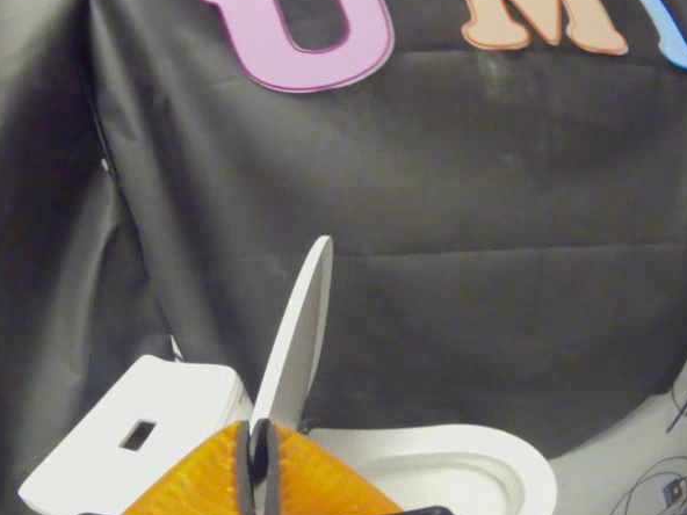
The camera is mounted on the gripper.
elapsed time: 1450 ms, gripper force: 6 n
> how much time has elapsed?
1450 ms
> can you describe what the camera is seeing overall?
a white toilet with its lid raised stands in front of a dark hanging sheet, with a white tank beside it. big colourful cut-out letters are stuck along the top of the sheet, and orange gripper fingers poke in from the bottom. some thin dark cables show at the lower right.
> Please report the distance between the lens and the spot at (x=362, y=45). In millimetres, please. Just the number.
456
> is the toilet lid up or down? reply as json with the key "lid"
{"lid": "up"}
